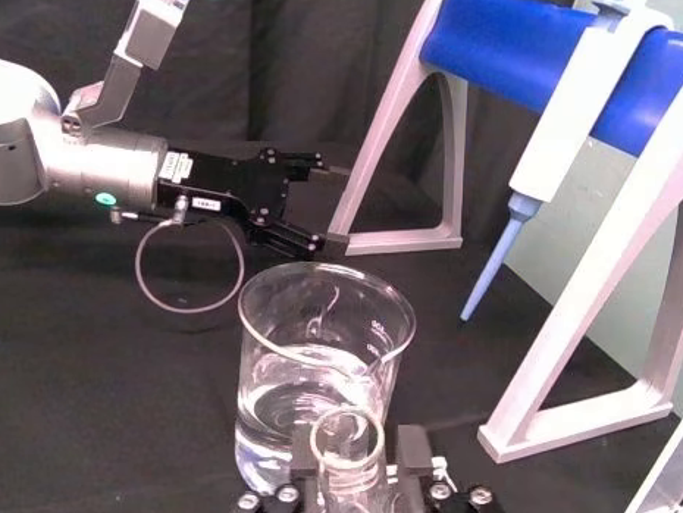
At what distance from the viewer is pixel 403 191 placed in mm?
817

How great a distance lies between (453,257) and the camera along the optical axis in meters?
0.666

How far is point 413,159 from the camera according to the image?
1.018 m

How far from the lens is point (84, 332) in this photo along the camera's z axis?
0.446 metres

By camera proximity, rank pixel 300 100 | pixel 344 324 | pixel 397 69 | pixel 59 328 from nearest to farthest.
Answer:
pixel 344 324
pixel 59 328
pixel 397 69
pixel 300 100

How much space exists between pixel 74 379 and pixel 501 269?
1.497 feet

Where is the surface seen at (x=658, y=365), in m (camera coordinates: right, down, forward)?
(0.241, 0.083, 0.449)

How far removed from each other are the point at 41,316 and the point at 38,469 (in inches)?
6.10

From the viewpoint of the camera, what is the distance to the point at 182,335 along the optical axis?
46.2 centimetres

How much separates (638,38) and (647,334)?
63.7 centimetres

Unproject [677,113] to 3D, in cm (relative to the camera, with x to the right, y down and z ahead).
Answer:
(17.9, -7.6, 31.4)

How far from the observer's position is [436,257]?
2.165 ft

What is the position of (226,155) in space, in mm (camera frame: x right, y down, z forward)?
(-168, -149, 842)

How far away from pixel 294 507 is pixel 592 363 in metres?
0.461

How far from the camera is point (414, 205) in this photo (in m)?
0.786

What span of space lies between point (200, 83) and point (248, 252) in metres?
0.373

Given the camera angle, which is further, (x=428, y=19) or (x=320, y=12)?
(x=320, y=12)

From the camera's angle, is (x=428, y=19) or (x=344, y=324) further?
(x=428, y=19)

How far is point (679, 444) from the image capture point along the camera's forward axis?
329 mm

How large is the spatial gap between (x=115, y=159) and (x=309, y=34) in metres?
0.529

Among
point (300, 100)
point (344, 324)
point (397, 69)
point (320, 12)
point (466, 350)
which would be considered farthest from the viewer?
point (300, 100)

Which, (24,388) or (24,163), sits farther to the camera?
(24,163)

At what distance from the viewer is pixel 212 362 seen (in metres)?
0.441
